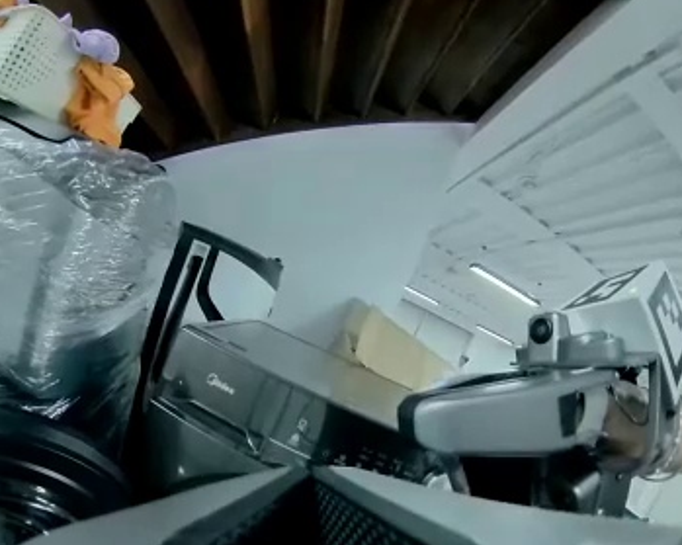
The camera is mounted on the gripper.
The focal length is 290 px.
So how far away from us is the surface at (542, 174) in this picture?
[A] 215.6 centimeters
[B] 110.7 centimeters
[A]
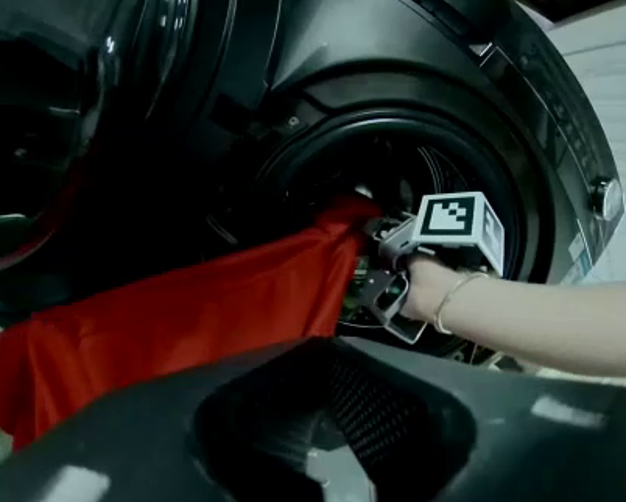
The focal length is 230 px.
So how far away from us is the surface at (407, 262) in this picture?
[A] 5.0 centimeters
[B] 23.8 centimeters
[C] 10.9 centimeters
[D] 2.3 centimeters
[B]
